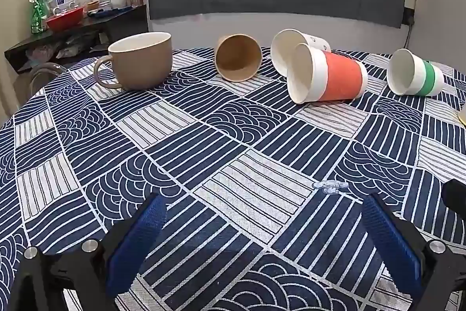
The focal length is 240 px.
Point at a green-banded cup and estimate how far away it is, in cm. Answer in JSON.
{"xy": [415, 73], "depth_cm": 30.2}
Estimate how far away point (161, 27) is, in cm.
92.5
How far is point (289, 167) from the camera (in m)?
0.21
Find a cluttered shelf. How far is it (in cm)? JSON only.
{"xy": [77, 27], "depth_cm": 62.0}
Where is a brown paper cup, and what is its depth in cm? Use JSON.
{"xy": [238, 58], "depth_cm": 36.2}
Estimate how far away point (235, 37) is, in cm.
32.4
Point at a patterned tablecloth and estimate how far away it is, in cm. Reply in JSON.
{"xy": [247, 146], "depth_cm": 23.1}
